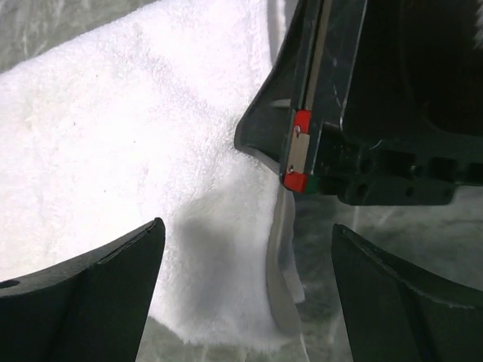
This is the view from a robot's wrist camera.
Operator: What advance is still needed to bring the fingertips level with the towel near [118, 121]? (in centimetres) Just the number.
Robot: 8.5
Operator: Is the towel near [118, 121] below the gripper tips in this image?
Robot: no
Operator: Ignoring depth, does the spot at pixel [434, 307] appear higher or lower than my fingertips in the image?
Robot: lower
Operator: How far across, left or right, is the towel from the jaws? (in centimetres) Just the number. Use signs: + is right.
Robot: -8.7
